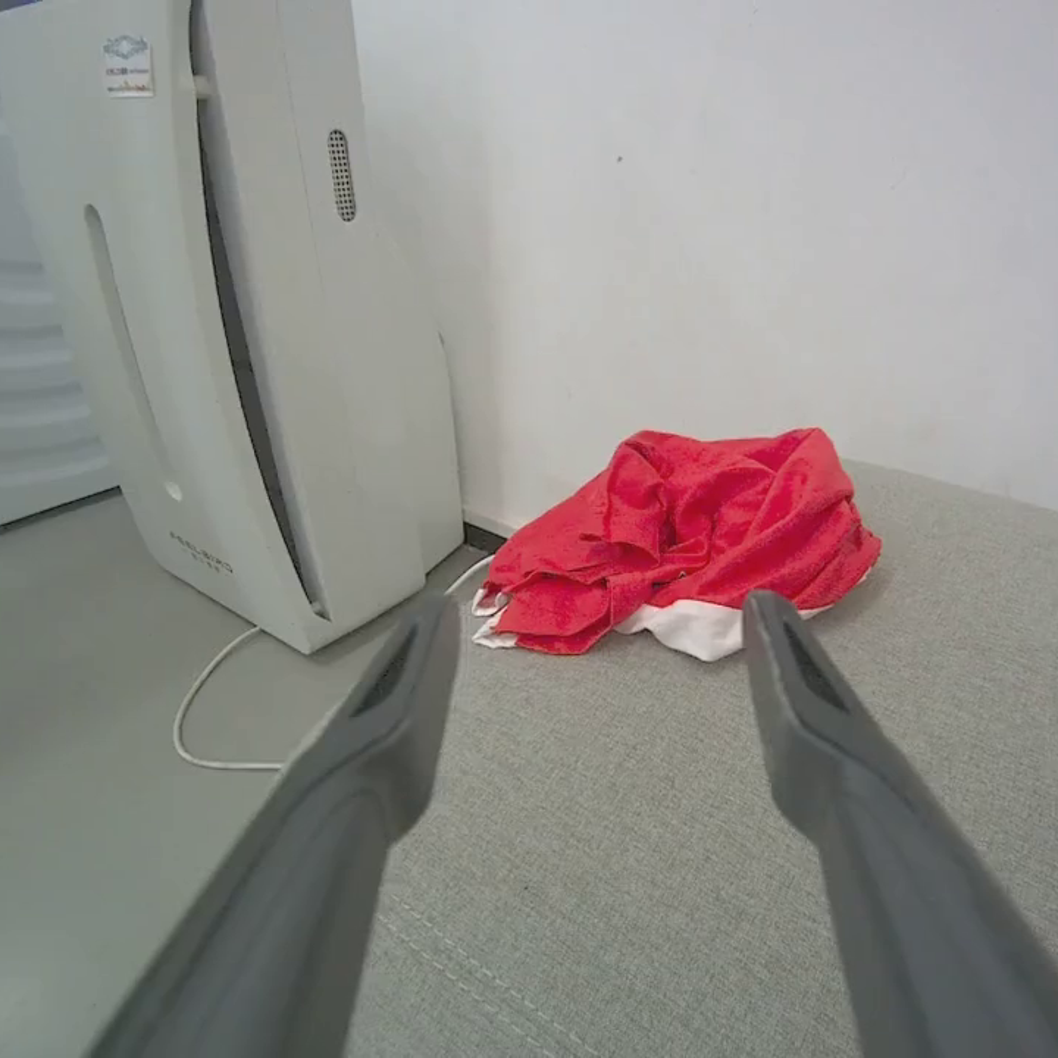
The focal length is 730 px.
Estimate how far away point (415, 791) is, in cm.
8.1
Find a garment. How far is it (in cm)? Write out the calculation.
Position in the image: (711, 519)
Edges: (500, 549), (879, 542)
Size in the image = sqrt((879 - 500)^2 + (549 - 542)^2) = 379 px
Physical size: about 21.6 cm
Distance = focal length * physical size / size in the image = 730 * 21.6 / 379 = 41.6 cm
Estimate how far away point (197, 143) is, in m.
0.630
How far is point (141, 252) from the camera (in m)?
0.702
